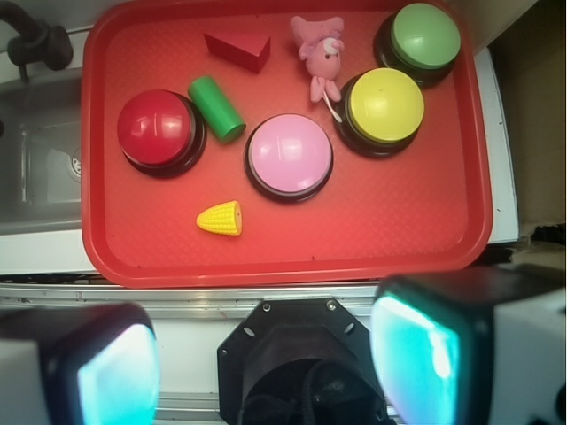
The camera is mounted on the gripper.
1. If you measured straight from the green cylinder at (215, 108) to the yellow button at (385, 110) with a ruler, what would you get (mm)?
158 mm.
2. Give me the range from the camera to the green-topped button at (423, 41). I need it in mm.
272 mm.
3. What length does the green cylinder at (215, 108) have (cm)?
6.5 cm.
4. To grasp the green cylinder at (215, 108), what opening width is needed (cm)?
2.9 cm.
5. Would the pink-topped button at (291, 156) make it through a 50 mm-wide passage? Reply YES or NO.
NO.
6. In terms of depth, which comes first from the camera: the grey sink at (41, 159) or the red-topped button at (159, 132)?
The red-topped button.
